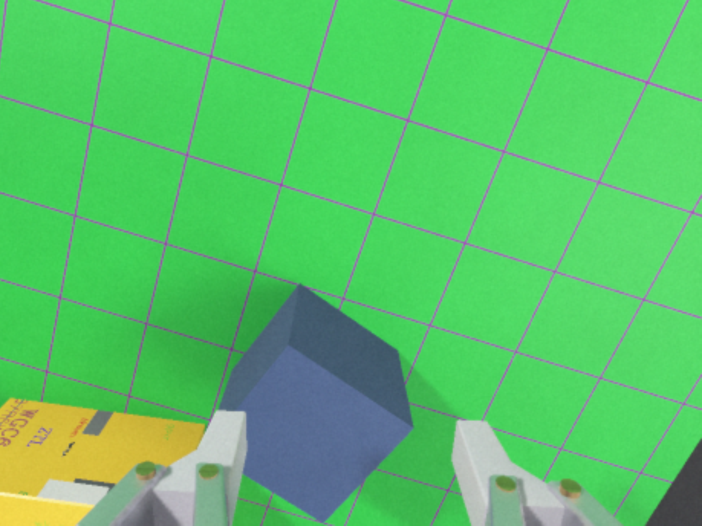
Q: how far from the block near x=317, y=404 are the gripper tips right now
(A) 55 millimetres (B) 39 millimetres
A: (A) 55 millimetres
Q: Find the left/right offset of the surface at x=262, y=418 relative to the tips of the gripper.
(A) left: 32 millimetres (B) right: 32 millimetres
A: (A) left: 32 millimetres
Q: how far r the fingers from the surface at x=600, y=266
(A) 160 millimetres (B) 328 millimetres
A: (A) 160 millimetres
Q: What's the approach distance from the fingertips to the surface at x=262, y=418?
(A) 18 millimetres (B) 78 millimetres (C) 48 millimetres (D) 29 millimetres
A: (C) 48 millimetres
